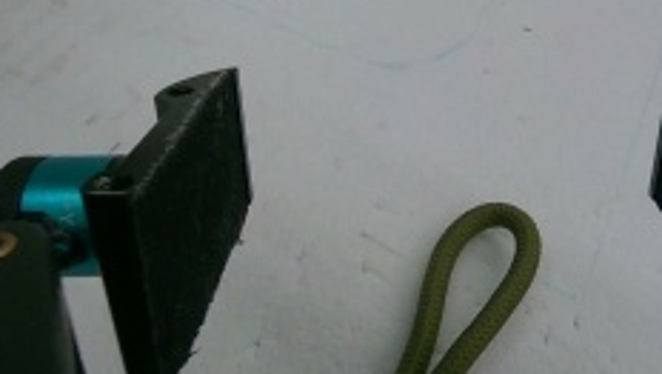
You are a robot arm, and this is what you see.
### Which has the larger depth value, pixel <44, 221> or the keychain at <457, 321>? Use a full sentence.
Between pixel <44, 221> and the keychain at <457, 321>, the greater distance from the camera belongs to the keychain at <457, 321>.

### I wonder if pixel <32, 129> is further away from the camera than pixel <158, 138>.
yes

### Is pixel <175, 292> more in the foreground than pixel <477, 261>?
yes

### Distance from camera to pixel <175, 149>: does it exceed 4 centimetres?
yes

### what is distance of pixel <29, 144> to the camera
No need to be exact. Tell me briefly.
Measured from the camera, pixel <29, 144> is 20 centimetres away.

